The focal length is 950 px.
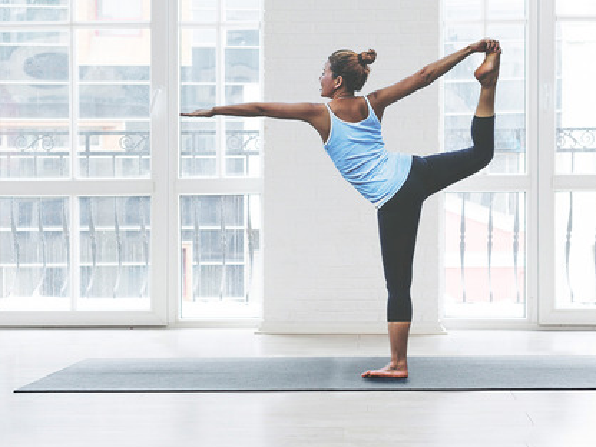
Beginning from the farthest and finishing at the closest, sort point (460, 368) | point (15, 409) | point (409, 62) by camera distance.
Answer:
point (409, 62) > point (460, 368) > point (15, 409)

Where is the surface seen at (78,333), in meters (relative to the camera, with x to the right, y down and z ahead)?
(-1.38, 0.69, 6.05)

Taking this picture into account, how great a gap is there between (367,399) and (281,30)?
2846mm

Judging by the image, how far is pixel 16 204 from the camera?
6.35 m

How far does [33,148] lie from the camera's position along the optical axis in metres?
6.33

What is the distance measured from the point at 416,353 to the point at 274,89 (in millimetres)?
1893

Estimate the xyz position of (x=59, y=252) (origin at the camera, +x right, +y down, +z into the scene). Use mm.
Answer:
(-1567, 193, 6320)

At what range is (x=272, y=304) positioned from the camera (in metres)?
5.87

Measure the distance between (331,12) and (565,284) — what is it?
2.29 meters

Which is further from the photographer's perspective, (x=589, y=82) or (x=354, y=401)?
(x=589, y=82)

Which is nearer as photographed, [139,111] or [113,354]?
[113,354]

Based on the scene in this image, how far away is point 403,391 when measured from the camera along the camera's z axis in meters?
3.86

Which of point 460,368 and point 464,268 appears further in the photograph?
point 464,268

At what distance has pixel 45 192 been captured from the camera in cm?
629

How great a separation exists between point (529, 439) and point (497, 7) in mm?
3800

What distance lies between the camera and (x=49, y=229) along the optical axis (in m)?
6.33

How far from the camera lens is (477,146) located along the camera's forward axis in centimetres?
420

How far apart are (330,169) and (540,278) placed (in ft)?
5.05

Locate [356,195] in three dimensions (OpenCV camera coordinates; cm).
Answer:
(36, -17, 580)

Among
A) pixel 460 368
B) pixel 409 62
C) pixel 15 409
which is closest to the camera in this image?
pixel 15 409

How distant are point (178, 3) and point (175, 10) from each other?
57mm

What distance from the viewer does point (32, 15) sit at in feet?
20.7

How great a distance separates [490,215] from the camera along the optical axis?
6.12m
